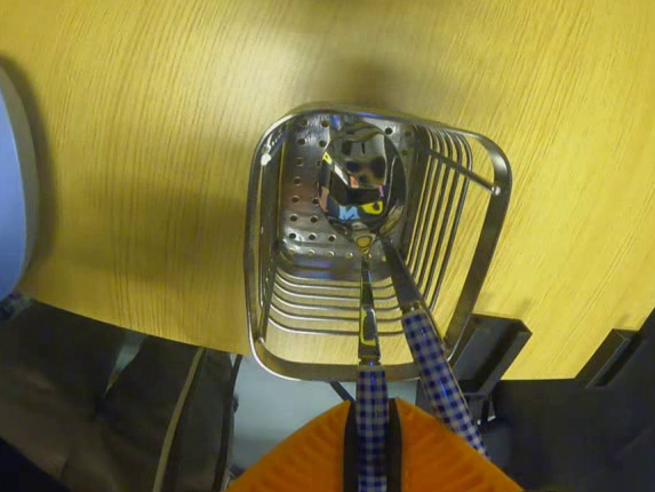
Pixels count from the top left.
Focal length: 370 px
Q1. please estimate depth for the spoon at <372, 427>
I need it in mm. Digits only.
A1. 110

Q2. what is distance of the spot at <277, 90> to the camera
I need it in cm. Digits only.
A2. 18.2

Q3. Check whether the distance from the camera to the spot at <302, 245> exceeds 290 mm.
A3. No

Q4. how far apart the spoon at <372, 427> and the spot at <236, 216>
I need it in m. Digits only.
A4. 0.154

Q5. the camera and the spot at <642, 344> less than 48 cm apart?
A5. Yes

